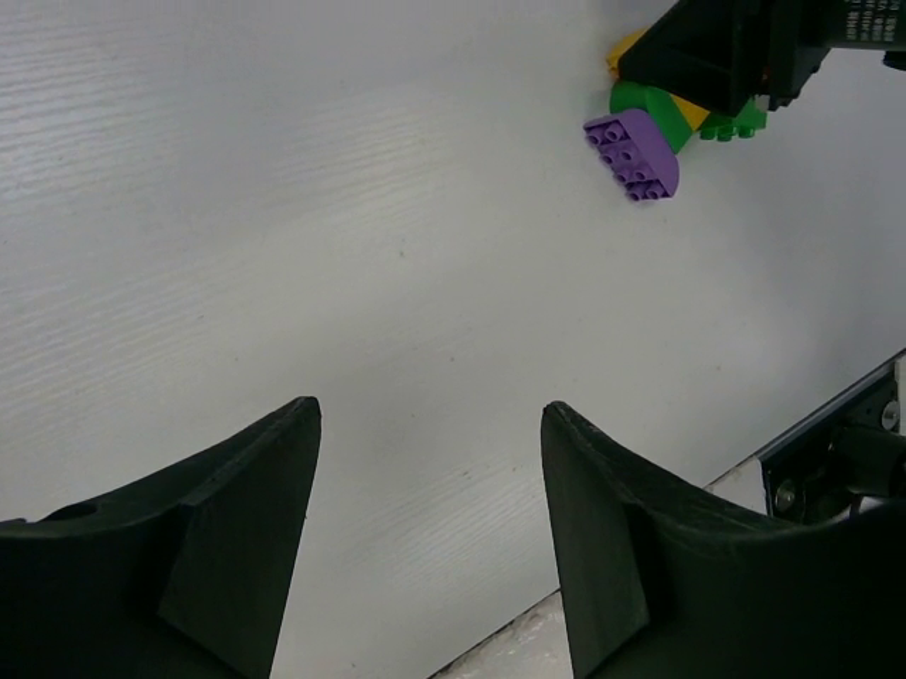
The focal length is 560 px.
Which direction, right or left, would you tug the green brick at x=627, y=95 to get it nearer the middle of the image?
left
To drag the green brick at x=627, y=95 toward the middle of the image, which side of it do you hold, left or right?
left
